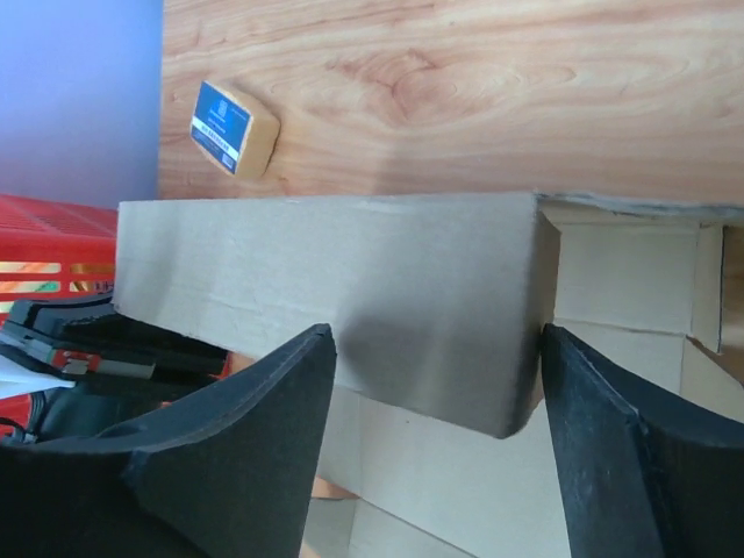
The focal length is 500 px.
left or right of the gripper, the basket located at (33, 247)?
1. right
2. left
2. left
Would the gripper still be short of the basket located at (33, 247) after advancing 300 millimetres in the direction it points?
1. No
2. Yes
1. No
